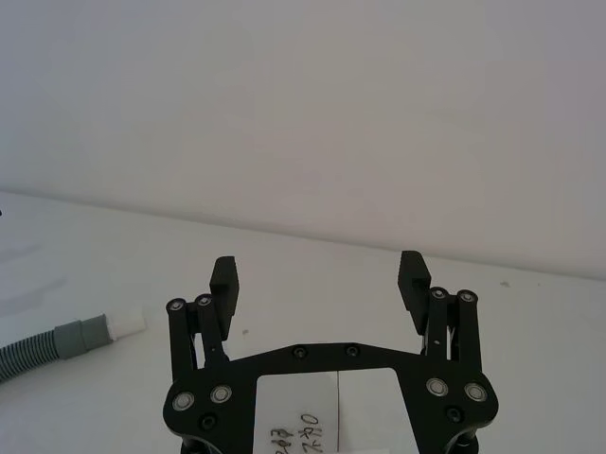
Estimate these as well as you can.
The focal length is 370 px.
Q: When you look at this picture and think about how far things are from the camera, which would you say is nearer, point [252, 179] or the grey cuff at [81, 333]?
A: The grey cuff at [81, 333]
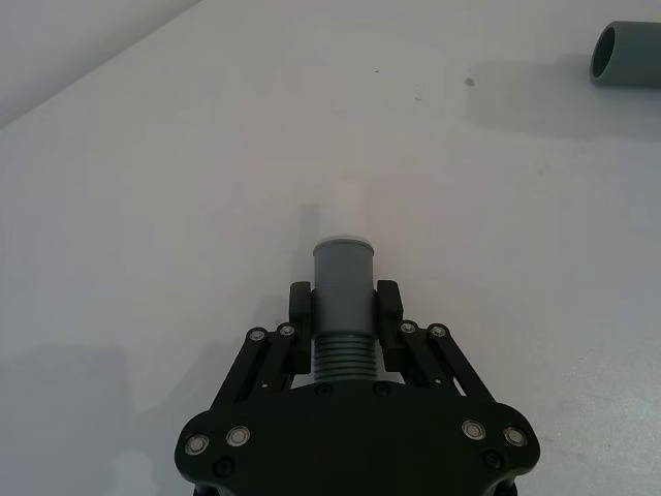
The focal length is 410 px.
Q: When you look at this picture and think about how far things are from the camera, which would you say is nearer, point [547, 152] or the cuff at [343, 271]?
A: The cuff at [343, 271]
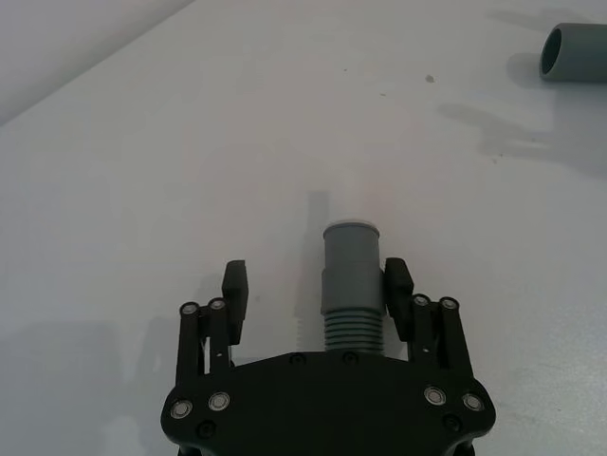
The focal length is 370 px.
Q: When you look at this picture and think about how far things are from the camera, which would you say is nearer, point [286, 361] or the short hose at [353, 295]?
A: Point [286, 361]
